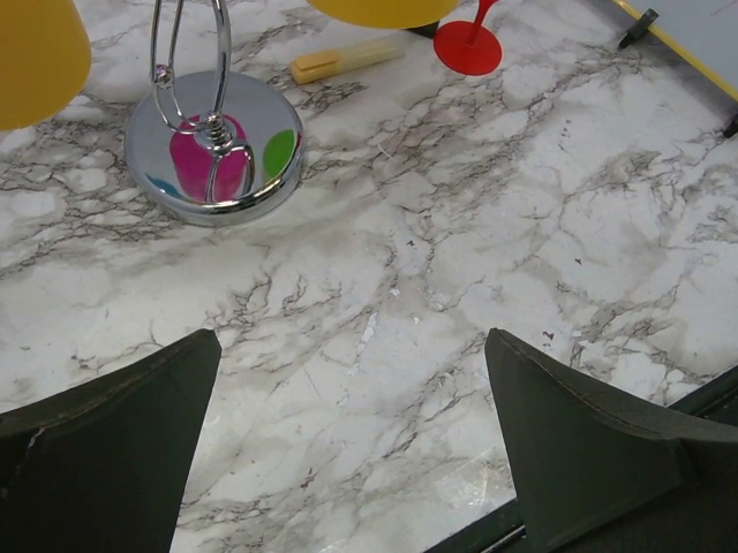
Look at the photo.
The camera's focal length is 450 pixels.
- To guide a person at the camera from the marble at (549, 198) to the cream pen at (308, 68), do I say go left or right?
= left
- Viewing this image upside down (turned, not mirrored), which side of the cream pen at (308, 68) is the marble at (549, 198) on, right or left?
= left
